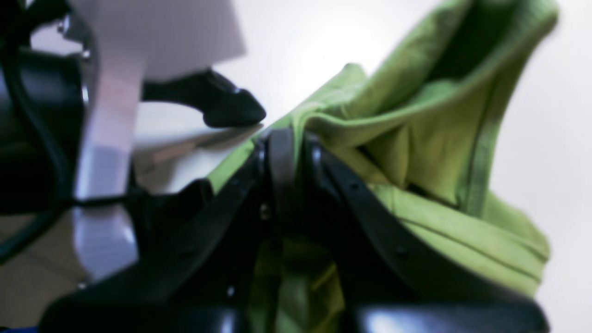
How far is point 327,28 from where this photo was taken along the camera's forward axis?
197 mm

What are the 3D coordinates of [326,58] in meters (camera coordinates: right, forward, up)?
(0.022, 0.191, 0.081)

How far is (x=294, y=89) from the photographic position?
0.18m

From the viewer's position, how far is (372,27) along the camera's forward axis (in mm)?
199

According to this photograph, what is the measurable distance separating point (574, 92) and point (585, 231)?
106 millimetres

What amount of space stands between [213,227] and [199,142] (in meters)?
0.12

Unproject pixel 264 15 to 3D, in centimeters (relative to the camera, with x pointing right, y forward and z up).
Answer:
(-2.6, 19.9, 11.9)

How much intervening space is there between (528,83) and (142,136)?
0.29 metres

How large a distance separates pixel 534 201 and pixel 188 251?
0.21 metres

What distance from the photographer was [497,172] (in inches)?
6.81

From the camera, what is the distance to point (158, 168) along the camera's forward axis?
169mm

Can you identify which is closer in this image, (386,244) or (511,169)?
(386,244)

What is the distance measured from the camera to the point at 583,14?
0.21 metres

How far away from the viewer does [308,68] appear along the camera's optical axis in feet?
0.62

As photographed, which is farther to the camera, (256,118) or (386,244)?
(256,118)

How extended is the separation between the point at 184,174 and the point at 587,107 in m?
0.30

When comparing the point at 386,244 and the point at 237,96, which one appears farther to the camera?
the point at 237,96

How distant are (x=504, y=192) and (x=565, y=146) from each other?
0.06 metres

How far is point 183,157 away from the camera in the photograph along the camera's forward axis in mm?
172

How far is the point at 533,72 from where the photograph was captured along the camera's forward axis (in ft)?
0.64

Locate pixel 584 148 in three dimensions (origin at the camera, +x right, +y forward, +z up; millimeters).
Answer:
(209, 180, 14)
